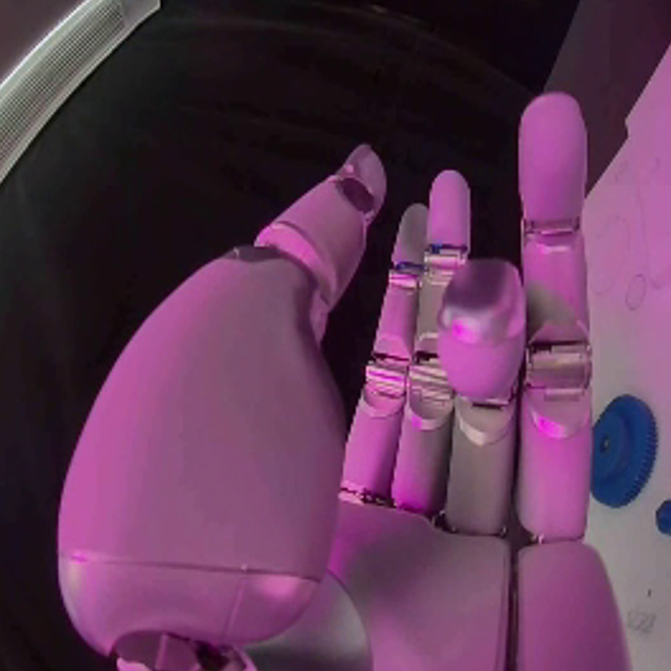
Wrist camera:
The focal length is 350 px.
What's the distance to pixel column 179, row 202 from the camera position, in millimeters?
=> 798 millimeters
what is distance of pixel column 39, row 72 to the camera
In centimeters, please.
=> 90 centimeters
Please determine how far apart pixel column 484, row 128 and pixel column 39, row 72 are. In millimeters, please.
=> 1616 millimeters
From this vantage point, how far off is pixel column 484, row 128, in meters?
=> 0.76 meters
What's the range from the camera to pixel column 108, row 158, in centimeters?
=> 90 centimeters
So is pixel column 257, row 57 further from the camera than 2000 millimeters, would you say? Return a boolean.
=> false
